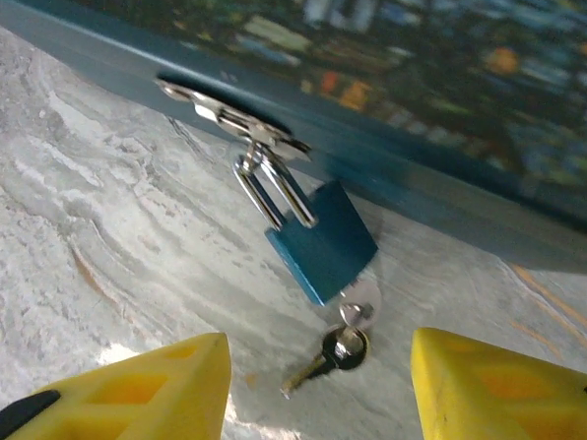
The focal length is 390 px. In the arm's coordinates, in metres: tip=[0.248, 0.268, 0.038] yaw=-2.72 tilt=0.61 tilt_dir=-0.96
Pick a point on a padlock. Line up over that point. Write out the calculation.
Padlock: at (320, 240)
Going straight down, the gripper lands at: (330, 333)
Offset right in the picture ≈ 0.000 m
Offset up in the picture ≈ 0.027 m
Picture right, in the arm's axes = (cos(yaw), sin(yaw)) = (cos(-2.72), sin(-2.72)) = (-0.912, -0.409)
Picture up, in the arm's axes = (-sin(yaw), cos(yaw)) = (0.409, -0.912)
Move = offset right × picture right + offset up × picture up = 0.000 × (-0.912, -0.409) + 0.027 × (0.409, -0.912) = (0.011, -0.025) m
New position = tip + move = (0.248, 0.268) + (0.011, -0.025) = (0.259, 0.243) m
Distance to move = √(0.011² + (-0.025)²) = 0.027 m
Lined up to begin with (within 0.02 m)? 0.027 ≥ 0.02, so no
